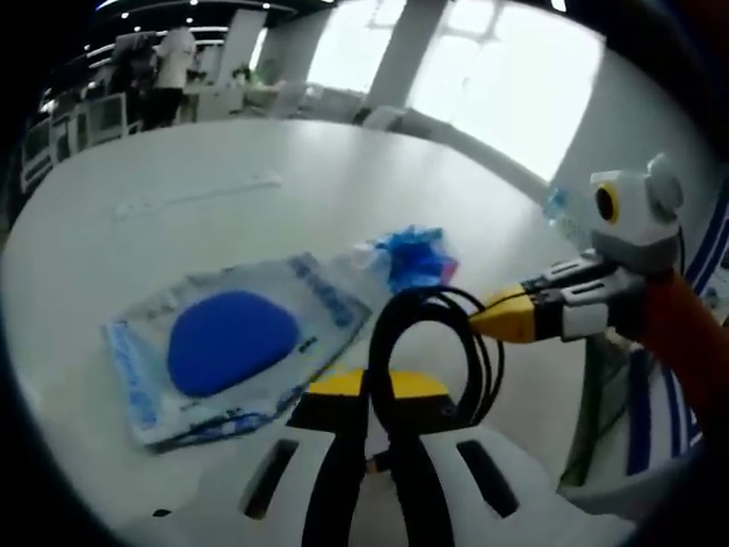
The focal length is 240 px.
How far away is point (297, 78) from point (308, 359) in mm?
5002

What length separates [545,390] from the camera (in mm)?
208

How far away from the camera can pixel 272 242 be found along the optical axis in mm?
256

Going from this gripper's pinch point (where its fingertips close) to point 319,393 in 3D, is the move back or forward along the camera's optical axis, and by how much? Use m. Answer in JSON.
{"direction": "back", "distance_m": 0.044}

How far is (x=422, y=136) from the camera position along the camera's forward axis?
230.0cm

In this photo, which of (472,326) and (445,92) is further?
(445,92)

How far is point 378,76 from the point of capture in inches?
92.17

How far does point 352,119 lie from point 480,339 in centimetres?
254.7

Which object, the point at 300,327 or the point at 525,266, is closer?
the point at 300,327

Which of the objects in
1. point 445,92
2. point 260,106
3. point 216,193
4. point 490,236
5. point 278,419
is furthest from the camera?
point 260,106

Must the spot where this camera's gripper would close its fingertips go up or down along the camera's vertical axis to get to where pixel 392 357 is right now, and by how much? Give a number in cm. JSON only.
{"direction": "down", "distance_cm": 2.7}

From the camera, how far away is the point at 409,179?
588 mm

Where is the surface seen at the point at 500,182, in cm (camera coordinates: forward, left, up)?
(121.7, -74.2, 49.1)

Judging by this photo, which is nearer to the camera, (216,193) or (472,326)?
(472,326)

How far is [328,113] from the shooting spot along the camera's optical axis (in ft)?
6.935

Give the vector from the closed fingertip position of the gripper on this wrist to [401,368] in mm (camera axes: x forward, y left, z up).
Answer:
(66, -26, -35)

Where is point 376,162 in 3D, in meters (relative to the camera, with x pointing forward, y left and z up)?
(0.618, -0.007, 0.285)

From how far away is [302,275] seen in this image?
0.712 ft

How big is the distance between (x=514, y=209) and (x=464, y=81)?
74.60 inches

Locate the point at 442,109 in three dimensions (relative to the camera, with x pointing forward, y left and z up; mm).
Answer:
(2043, -708, 1617)

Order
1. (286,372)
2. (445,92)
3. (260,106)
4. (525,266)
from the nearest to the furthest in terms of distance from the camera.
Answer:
(286,372)
(525,266)
(445,92)
(260,106)

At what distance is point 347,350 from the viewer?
0.190m

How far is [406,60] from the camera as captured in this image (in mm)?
2024

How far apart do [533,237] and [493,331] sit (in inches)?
26.23

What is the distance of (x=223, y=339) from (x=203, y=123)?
0.838 metres

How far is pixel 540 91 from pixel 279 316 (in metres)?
2.470

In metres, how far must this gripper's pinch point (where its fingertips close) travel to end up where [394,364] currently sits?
0.077
